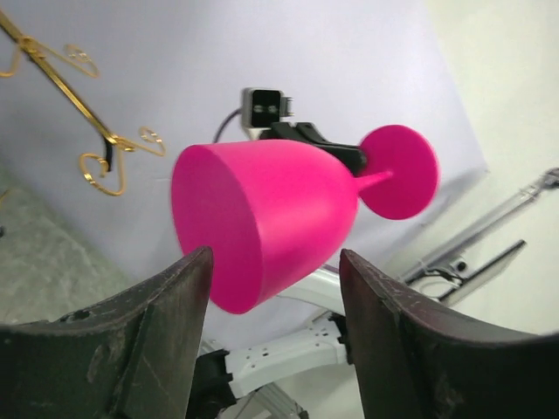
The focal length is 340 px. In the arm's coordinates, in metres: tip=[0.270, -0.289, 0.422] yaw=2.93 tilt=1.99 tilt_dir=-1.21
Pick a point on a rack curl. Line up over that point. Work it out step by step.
Rack curl: pixel (30, 47)
Going straight down, the gripper lands at: (281, 254)
Error right in the image ≈ -0.315 m
Error up in the image ≈ 0.271 m
Image right, in the arm's axes = (cos(yaw), sin(yaw)) = (cos(2.93), sin(2.93)) = (-0.978, 0.210)
Image up, in the arm's axes = (-sin(yaw), cos(yaw)) = (-0.210, -0.978)
Move = error right × image right + error up × image up = -0.315 × (-0.978, 0.210) + 0.271 × (-0.210, -0.978) = (0.251, -0.331) m
Target = tip + move = (0.270, -0.289) + (0.251, -0.331) = (0.521, -0.620) m
Distance to move = √(0.251² + (-0.331)²) = 0.415 m
Lined up before moving (within 0.02 m)? 0.415 ≥ 0.02, so no
